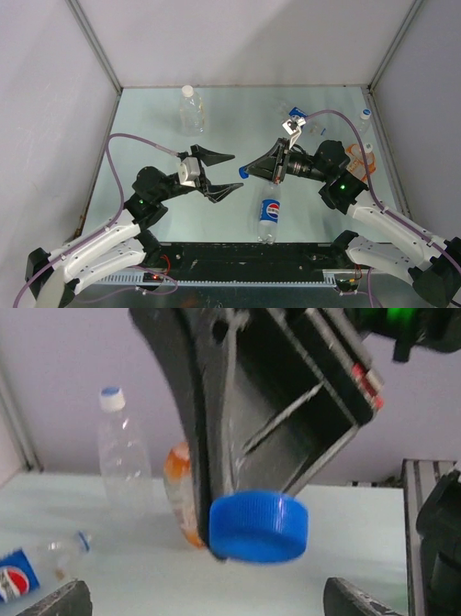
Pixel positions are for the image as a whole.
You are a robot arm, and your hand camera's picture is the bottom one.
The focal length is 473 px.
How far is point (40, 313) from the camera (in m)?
0.796
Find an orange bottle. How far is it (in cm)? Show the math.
Position in the image: (179, 492)
Edge pixels: (173, 448), (189, 542)
Size in pixels = √((189 − 173)² + (542 − 448)²) = 95 px
True size ≈ 13.1 cm
Distance from the camera = focal length × true size ÷ size in pixels = 473 × 13.1 ÷ 95 = 65.2 cm
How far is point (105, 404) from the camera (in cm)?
60.5
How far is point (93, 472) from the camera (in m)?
0.969
